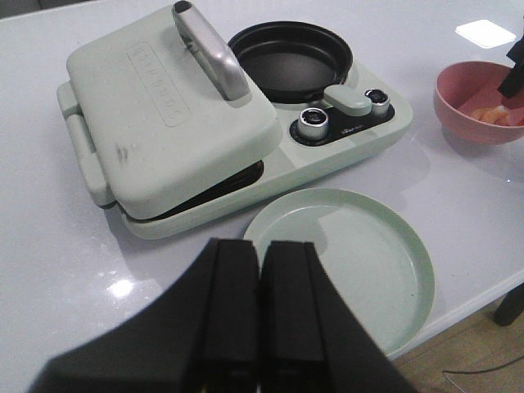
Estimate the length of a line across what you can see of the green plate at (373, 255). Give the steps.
Physical size ≈ 17.8 cm
Opposite edges: (278, 199), (429, 312)
Size in the image = sqrt((429 - 278)^2 + (312 - 199)^2) = 189 px
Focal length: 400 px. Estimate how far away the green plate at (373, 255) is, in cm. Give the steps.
Distance = focal length * physical size / size in the image = 400 * 17.8 / 189 = 37.7 cm
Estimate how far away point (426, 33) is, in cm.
70.7
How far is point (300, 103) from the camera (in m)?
0.48
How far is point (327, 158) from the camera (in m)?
0.43
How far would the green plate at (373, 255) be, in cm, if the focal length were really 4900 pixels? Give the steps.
Distance = focal length * physical size / size in the image = 4900 * 17.8 / 189 = 461.5 cm
